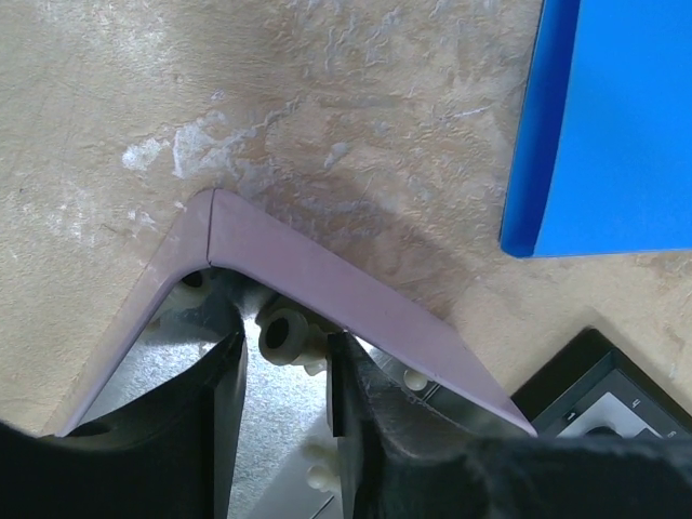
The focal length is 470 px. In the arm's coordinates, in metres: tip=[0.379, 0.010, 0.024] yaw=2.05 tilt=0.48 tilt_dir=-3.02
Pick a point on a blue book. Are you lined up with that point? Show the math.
Blue book: pixel (639, 168)
Going straight down, the gripper lands at: (292, 342)
Gap right in the picture: about 0.102 m
Gap up in the picture: about 0.055 m
Picture right, in the arm's axes = (cos(yaw), sin(yaw)) = (cos(2.05), sin(2.05)) = (-0.461, 0.887)
Picture up, in the arm's axes = (-sin(yaw), cos(yaw)) = (-0.887, -0.461)
Move = gap right * picture right + gap up * picture up = 0.102 * (-0.461, 0.887) + 0.055 * (-0.887, -0.461) = (-0.096, 0.065) m
Goal = tip + move = (0.379, 0.010) + (-0.096, 0.065) = (0.283, 0.075) m
Length of the move = sqrt((-0.096)^2 + 0.065^2) = 0.116 m
Lined up (within 0.02 m)? 0.116 >= 0.02, so no
